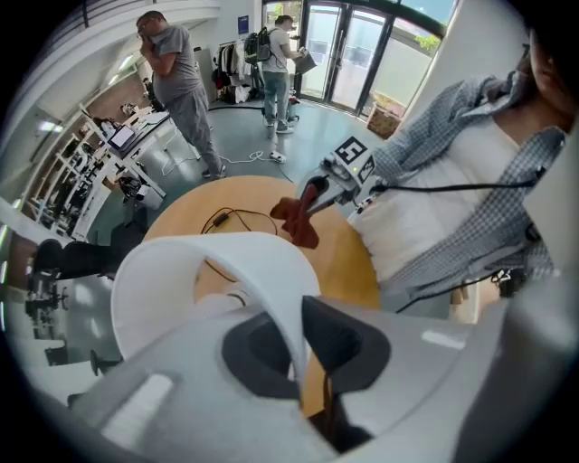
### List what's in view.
Round wooden table, white shade, black cable, people, glass doors, cluttered desks, clothes rack

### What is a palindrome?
A palindrome is a word or phrase that reads the same forwards and backwards, such as "level".

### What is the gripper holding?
It is holding a white, curved piece that looks like a lampshade.

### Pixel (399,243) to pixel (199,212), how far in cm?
69.8

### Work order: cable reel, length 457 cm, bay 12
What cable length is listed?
457 cm

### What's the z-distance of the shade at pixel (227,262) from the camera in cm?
7.7

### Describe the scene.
A gripper holds a white, curved shade over a round wooden table with a black cable on it. A person in a checked shirt is close by on the right, next to a second gripper device with a black-and-white marker. Behind them, two more people stand in a bright room with glass doors and cluttered desks.

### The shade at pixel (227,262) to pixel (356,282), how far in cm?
46.0

